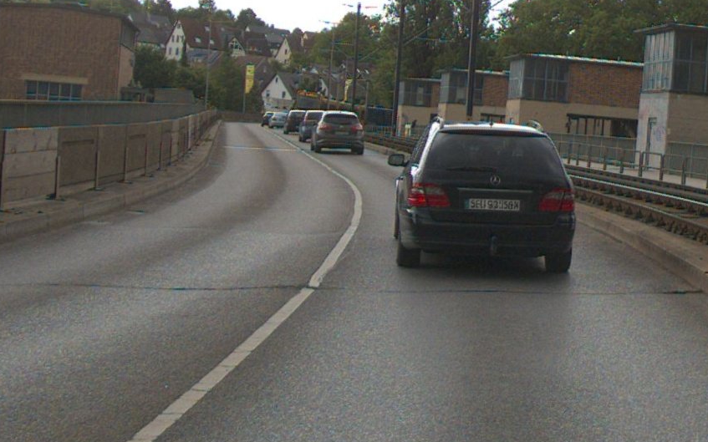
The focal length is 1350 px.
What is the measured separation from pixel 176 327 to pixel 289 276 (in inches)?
114

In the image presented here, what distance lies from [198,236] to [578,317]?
6.44m

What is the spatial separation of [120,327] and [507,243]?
13.5ft

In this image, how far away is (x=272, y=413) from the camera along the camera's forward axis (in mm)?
7142

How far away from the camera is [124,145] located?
22201 mm

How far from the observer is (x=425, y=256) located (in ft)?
44.0

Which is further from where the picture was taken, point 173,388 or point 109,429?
point 173,388

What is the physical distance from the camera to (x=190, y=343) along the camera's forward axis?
29.6 feet

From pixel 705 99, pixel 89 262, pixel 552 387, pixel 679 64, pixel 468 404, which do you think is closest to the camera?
pixel 468 404

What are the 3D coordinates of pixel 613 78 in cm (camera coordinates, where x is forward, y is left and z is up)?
(7824, -1526, 793)

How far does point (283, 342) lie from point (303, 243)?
20.0ft

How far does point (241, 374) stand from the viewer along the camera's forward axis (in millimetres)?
8125

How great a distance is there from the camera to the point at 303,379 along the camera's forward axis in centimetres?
798

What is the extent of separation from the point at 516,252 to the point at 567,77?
6717cm

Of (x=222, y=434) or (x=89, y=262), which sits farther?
(x=89, y=262)

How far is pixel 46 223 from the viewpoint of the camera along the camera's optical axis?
1619 cm

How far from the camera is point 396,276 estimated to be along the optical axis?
12.8 metres

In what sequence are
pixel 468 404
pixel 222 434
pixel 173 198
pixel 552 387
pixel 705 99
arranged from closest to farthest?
pixel 222 434
pixel 468 404
pixel 552 387
pixel 173 198
pixel 705 99

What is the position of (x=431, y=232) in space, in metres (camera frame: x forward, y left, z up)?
(12.52, -0.72, -0.11)

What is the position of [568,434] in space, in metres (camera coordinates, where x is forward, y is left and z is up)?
(6.73, -1.07, -1.02)

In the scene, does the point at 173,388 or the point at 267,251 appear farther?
the point at 267,251

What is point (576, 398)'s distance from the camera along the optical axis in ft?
24.7

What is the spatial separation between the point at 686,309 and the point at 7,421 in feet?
19.4
